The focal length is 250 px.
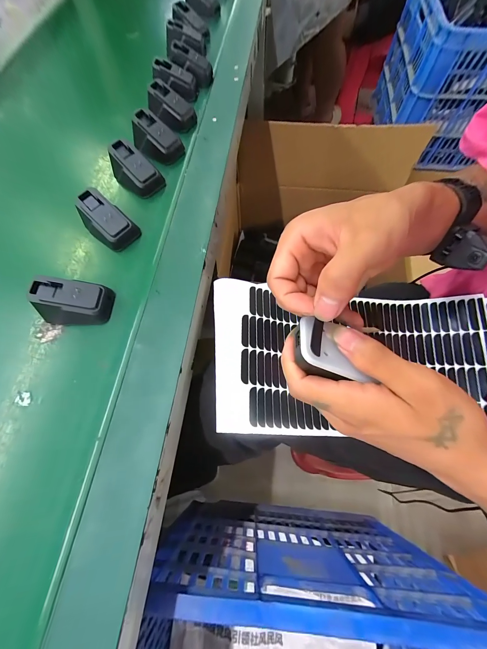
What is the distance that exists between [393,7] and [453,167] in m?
0.61

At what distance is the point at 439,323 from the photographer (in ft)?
1.02

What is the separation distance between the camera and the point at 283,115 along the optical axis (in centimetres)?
139.4

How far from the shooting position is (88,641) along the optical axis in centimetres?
18.6

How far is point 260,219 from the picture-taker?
2.973ft

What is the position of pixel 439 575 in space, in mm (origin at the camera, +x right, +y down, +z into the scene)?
(275, 352, 358)

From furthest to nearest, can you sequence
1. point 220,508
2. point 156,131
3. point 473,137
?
point 220,508 > point 156,131 > point 473,137

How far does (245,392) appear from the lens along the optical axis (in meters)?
0.25

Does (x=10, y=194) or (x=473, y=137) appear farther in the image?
(x=10, y=194)

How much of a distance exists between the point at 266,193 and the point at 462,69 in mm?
502

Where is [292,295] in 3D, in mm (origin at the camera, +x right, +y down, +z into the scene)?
(35, -21, 184)

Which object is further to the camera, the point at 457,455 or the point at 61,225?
the point at 61,225

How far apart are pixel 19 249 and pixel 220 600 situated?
5.925 feet

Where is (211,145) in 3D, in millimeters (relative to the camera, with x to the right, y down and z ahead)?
(-45, -255, 362)

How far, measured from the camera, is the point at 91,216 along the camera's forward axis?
0.940 feet

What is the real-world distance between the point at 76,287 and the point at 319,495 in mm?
852

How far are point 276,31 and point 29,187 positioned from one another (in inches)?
48.64

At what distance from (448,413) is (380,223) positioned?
0.401 feet

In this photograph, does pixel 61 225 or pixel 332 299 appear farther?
pixel 61 225

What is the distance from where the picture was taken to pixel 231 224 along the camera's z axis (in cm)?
89.9

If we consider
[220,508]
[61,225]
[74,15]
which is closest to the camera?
[220,508]

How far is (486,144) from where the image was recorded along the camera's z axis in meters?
0.27

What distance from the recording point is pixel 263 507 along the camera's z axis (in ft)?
1.98
